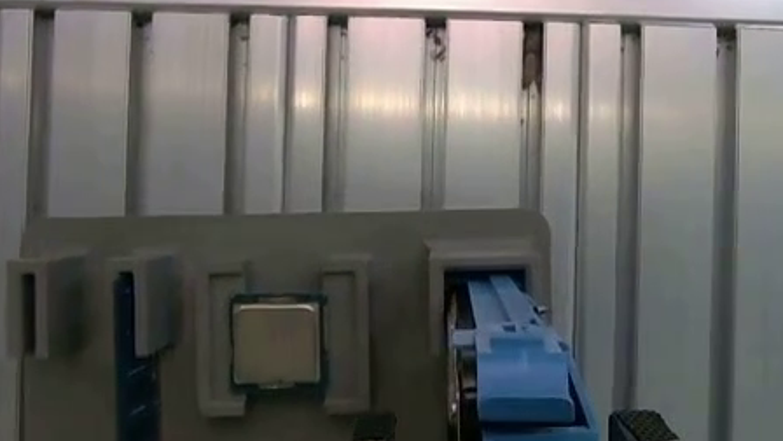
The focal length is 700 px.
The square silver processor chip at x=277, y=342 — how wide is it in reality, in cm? 3.3
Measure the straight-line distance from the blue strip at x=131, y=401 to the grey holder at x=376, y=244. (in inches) 4.1
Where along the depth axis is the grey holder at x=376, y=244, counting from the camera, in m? 0.270
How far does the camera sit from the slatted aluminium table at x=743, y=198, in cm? 28.6
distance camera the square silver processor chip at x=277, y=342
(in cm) 25.8
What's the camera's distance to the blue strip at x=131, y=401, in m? 0.251
